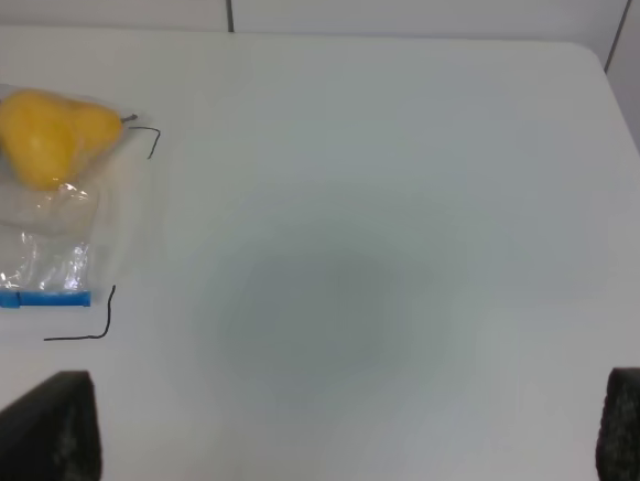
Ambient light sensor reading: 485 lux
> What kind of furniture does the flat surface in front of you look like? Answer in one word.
Table
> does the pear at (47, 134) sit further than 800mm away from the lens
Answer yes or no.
No.
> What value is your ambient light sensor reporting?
485 lux
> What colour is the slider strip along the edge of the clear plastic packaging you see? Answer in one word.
Blue
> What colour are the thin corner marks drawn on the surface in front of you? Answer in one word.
Black
